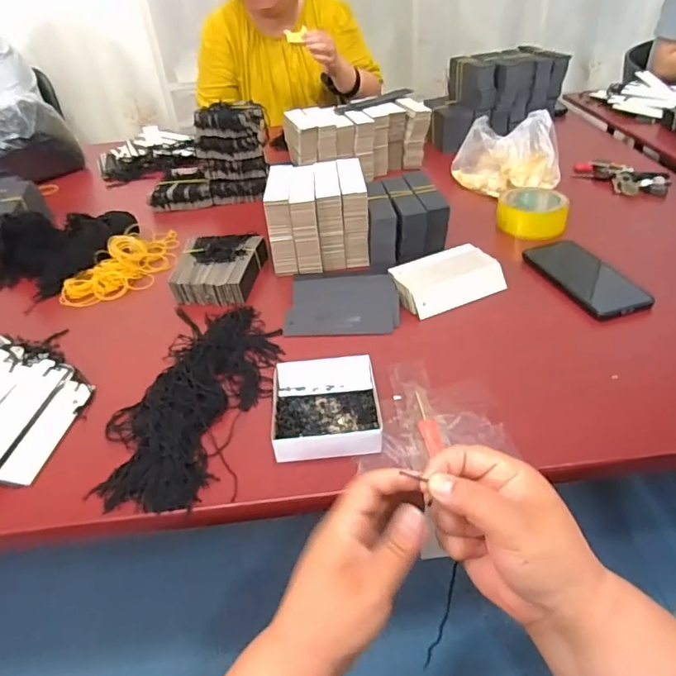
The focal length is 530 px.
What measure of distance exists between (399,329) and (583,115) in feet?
2.935

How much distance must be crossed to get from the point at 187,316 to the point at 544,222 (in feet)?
1.687

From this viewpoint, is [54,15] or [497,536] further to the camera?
[54,15]

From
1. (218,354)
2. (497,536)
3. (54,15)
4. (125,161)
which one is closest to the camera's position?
(497,536)

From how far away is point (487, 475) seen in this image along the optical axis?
1.080 feet

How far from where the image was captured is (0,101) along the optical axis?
103.2 cm

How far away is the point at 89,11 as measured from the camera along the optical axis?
5.507 ft

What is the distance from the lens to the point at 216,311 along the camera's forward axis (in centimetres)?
67.3

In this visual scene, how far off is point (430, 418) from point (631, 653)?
0.241 metres

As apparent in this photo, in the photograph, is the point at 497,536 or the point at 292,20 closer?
the point at 497,536

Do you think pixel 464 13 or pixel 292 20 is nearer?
pixel 292 20

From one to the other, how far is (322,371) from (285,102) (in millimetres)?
1157

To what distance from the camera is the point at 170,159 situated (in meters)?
1.104

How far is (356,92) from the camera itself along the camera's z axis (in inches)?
55.99

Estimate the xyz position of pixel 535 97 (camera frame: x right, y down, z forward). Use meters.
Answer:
(0.380, -0.461, 1.014)

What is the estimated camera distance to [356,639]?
0.308 meters

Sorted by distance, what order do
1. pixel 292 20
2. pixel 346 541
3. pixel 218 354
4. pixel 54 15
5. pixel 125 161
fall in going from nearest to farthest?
pixel 346 541, pixel 218 354, pixel 125 161, pixel 292 20, pixel 54 15

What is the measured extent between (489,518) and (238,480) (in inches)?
9.33

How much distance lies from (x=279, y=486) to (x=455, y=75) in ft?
3.061

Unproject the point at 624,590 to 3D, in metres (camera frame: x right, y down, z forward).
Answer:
(0.169, 0.149, 0.311)

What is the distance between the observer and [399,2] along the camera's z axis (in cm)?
173.4

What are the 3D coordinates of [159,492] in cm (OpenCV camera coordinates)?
(-15.1, 13.1, 44.9)

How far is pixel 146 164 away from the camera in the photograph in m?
1.099
